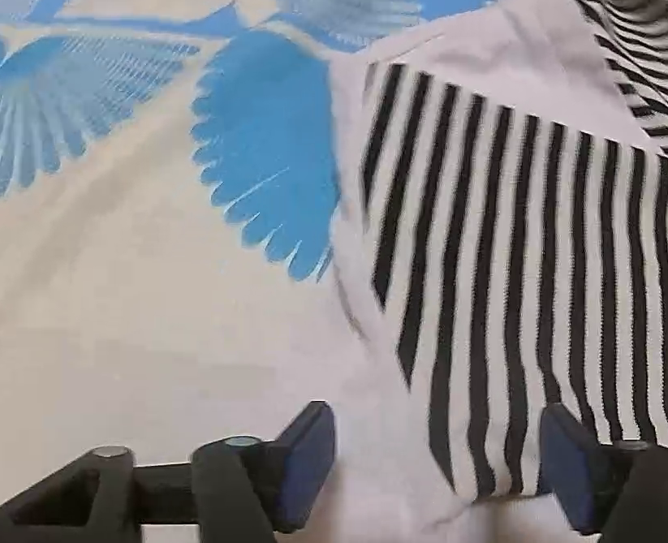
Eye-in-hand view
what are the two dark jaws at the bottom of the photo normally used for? they're used for gripping and picking things up.
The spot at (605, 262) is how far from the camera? 0.270 m.
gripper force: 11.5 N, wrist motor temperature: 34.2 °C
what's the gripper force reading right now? 11.5 N
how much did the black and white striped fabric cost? i can't tell its price from a photo.
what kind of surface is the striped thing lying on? it's lying on a pale cloth with a blue pattern on it.
